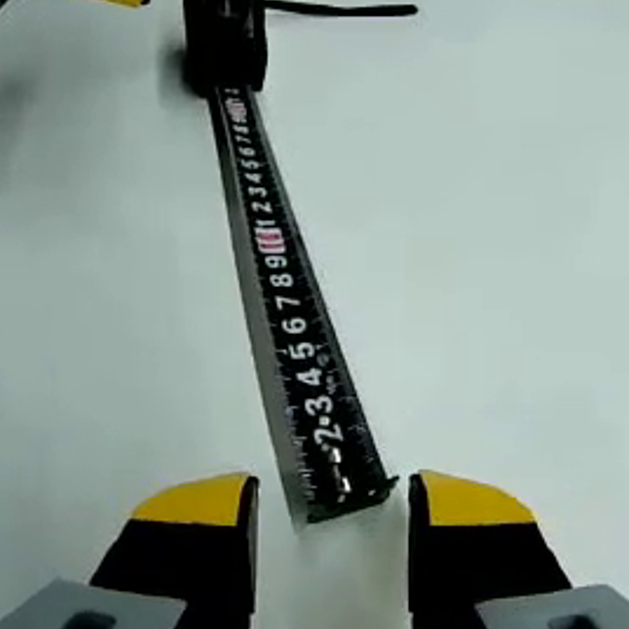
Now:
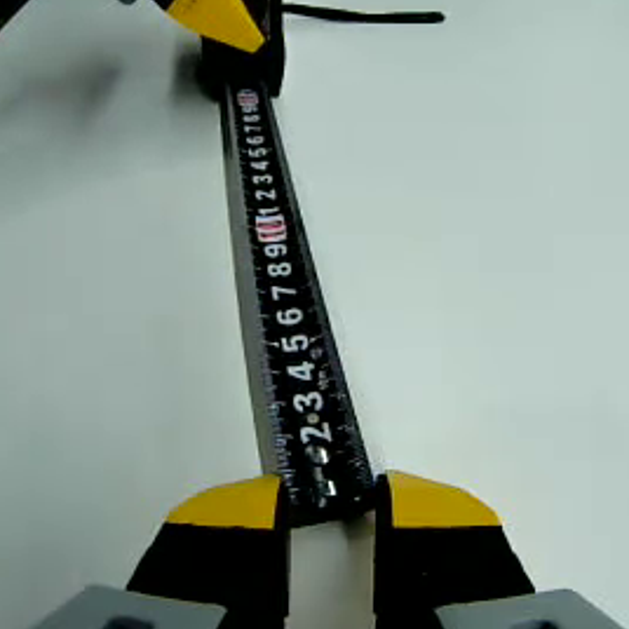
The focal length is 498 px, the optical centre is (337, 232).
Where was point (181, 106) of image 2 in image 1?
[170, 106]
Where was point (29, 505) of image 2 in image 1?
[48, 499]
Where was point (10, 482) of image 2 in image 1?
[27, 478]
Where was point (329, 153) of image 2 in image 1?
[315, 148]
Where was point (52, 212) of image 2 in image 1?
[49, 212]
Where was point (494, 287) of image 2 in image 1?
[476, 273]
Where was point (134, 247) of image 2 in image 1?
[133, 245]
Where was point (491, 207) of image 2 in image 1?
[472, 197]
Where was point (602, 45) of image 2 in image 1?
[575, 35]
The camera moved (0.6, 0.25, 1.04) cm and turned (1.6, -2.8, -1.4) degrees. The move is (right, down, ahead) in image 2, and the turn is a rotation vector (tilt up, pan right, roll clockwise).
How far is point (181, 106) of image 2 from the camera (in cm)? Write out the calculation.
Match in image 1: (170, 106)
Lens distortion: too large to triangulate
Depth ≈ 26.5 cm
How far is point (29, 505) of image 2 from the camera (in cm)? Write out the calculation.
Match in image 1: (48, 499)
Lens distortion: too large to triangulate
Depth ≈ 11.2 cm
